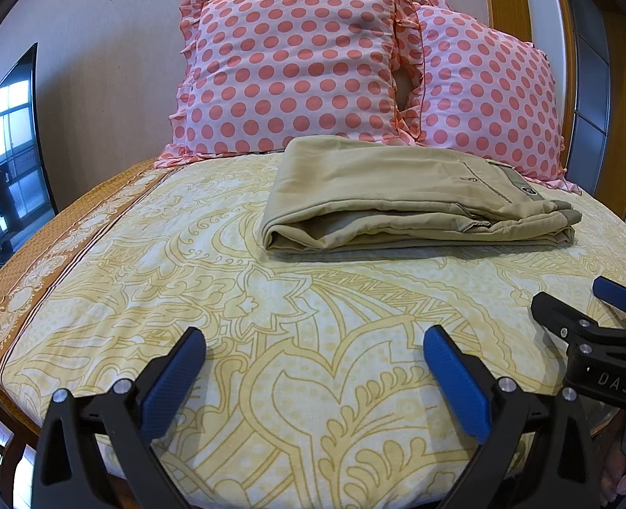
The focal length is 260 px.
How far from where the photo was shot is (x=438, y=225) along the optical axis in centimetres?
16.8

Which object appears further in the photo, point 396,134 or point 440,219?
point 396,134

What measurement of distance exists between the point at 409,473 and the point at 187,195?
334 millimetres

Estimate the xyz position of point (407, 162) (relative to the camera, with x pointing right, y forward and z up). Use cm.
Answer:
(11.7, 30.0, 11.6)

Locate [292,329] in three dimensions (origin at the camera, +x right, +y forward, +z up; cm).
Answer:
(-1.1, 13.1, -3.8)

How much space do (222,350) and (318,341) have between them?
0.048m

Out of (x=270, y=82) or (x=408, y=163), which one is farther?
(x=270, y=82)

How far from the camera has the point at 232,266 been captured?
175 millimetres

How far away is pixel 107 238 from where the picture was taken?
0.713 ft

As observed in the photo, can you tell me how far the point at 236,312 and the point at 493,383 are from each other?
0.128 metres

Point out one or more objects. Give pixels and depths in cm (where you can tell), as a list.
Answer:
- dark TV screen (8,150)
- yellow patterned bedsheet (273,321): 13.5 cm
- wooden headboard (508,13)

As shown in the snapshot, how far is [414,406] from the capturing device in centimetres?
9.2

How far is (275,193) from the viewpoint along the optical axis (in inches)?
8.77

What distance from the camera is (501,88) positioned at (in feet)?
1.128

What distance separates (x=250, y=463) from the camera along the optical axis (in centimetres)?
7.4

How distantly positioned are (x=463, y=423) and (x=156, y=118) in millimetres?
773

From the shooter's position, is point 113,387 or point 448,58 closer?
point 113,387

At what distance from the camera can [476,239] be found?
17.5 cm
